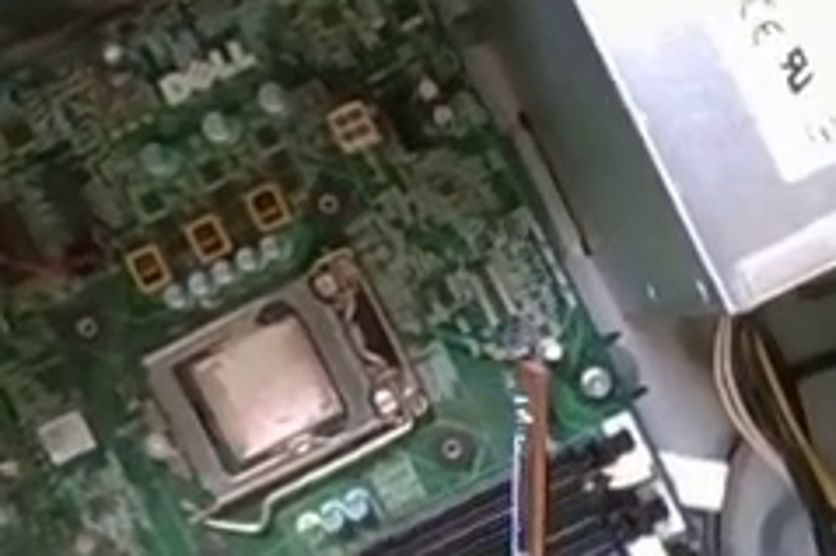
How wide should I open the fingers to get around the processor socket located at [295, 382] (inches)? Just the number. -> 2.6
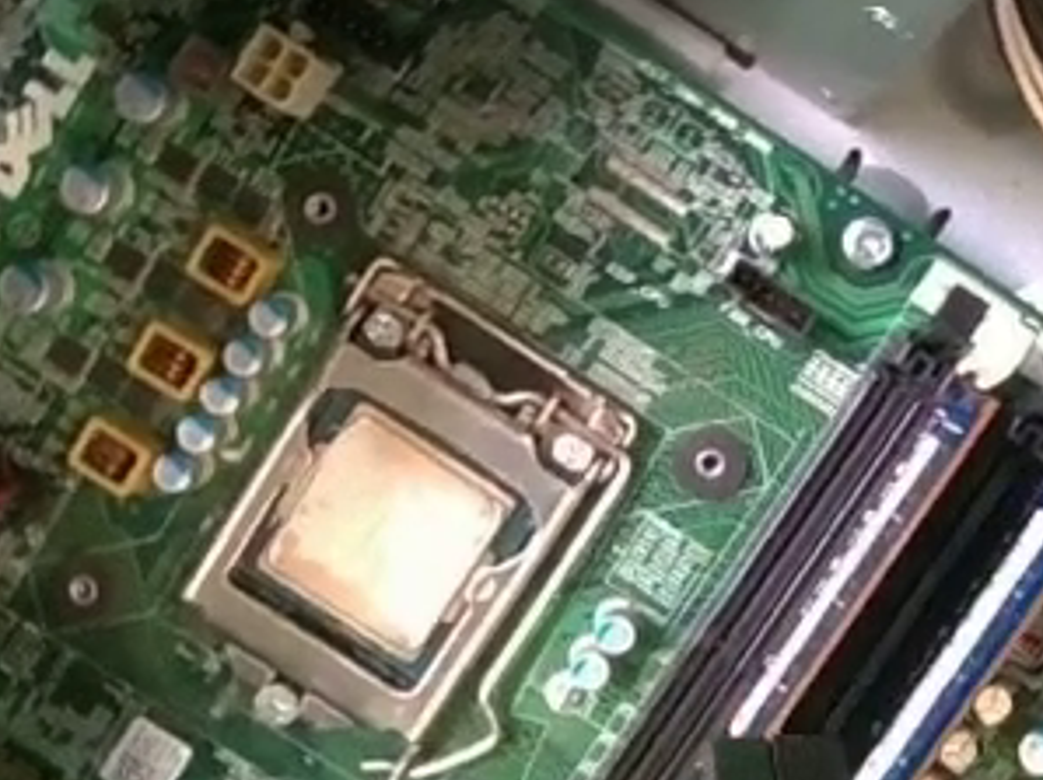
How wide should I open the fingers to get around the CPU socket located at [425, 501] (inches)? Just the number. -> 2.0
